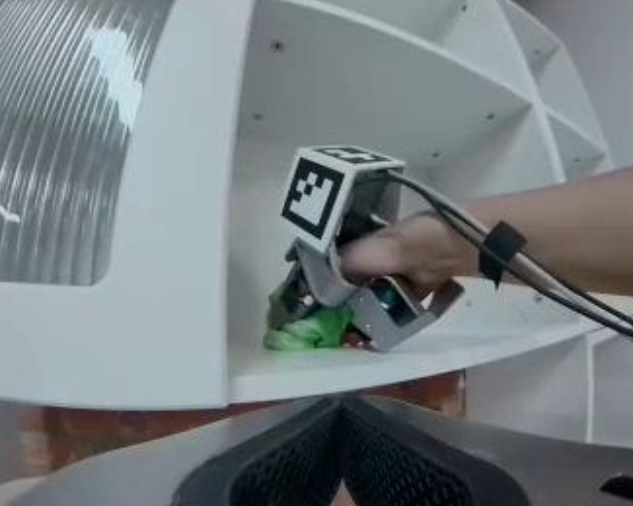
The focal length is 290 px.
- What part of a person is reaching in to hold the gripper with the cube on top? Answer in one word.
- Hand
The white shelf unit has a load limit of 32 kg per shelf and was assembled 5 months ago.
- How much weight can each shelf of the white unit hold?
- 32 kg
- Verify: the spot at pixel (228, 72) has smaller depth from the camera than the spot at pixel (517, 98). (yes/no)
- yes
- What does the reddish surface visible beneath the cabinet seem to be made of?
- Brick
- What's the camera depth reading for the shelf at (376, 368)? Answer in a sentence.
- Its depth is about 18.4 cm.
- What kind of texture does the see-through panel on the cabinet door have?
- Vertical ribs or flutes
